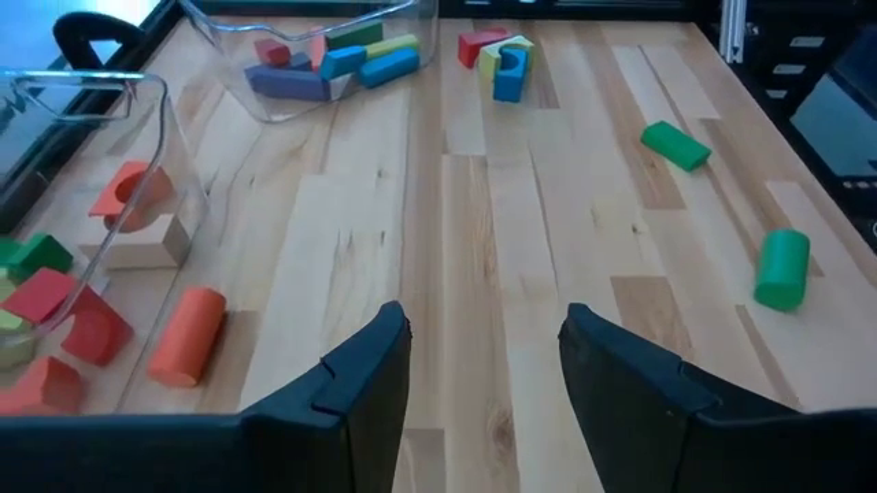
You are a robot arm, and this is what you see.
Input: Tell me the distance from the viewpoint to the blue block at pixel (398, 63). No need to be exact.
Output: 0.51 meters
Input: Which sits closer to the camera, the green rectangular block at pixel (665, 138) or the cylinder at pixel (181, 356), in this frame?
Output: The cylinder
